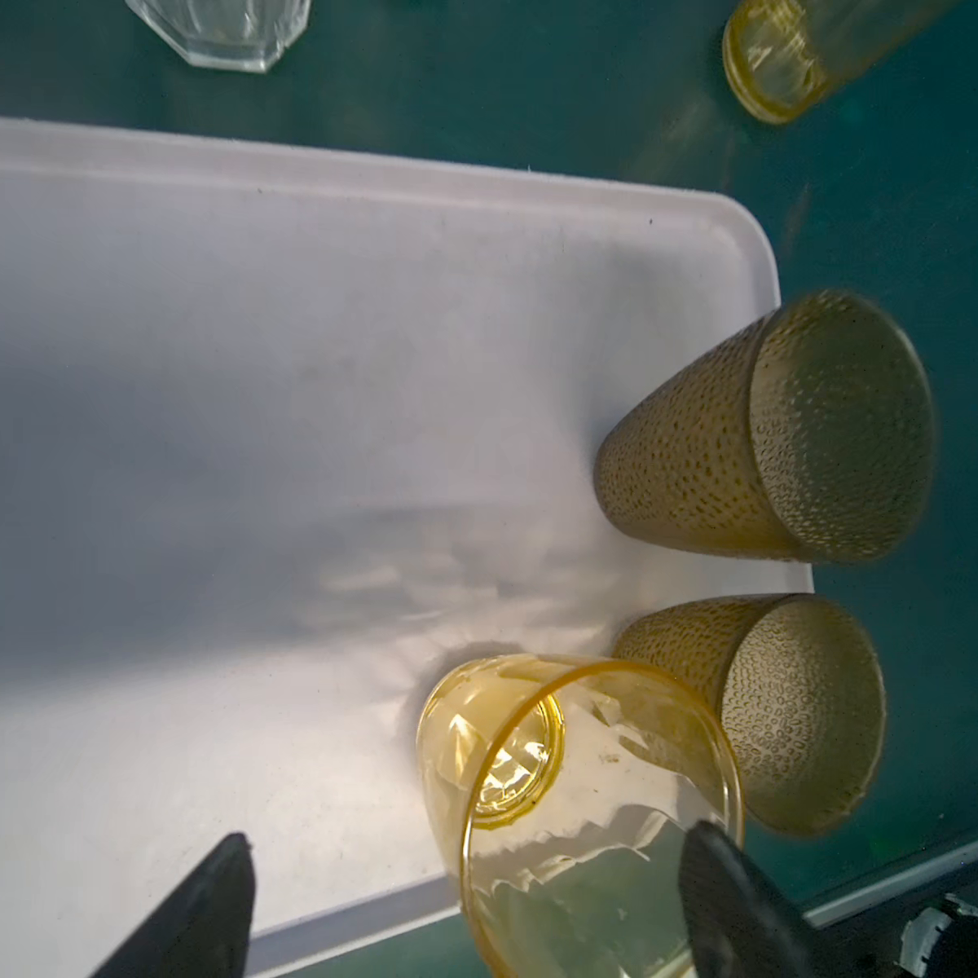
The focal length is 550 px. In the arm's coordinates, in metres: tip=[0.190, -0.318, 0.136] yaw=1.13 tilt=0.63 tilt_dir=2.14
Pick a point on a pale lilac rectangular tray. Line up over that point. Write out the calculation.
Pale lilac rectangular tray: pixel (33, 425)
Spot straight below the gripper: (351, 681)
Gap right in the picture: about -0.103 m
Gap up in the picture: about 0.085 m
Picture right, in the arm's axes = (cos(yaw), sin(yaw)) = (cos(1.13), sin(1.13)) = (0.427, 0.904)
Picture up, in the arm's axes = (-sin(yaw), cos(yaw)) = (-0.904, 0.427)
Move = gap right * picture right + gap up * picture up = -0.103 * (0.427, 0.904) + 0.085 * (-0.904, 0.427) = (-0.121, -0.057) m
Target = tip + move = (0.190, -0.318) + (-0.121, -0.057) = (0.069, -0.375) m
Length of the move = sqrt((-0.121)^2 + (-0.057)^2) = 0.134 m
Lined up already (within 0.02 m)? 0.134 >= 0.02, so no
